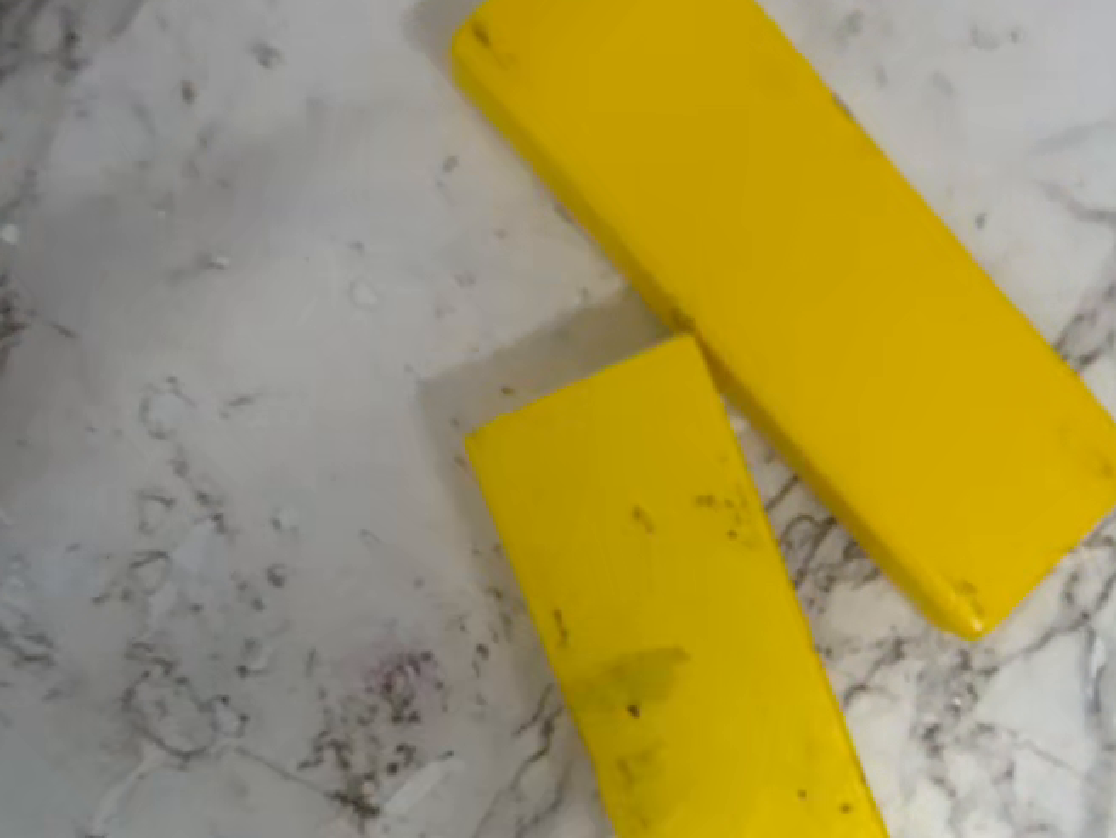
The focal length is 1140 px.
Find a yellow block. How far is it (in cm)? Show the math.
Location: (617, 486)
Edge pixels: (607, 807), (840, 716)
Span in the image = √((840 − 607)² + (807 − 716)²) = 250 px
Real span ≈ 3.0 cm
Distance = focal length × real span / span in the image = 1140 × 3.0 / 250 = 13.7 cm
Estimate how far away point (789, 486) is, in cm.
14.9
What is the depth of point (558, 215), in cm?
14.9
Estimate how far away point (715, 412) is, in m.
0.137
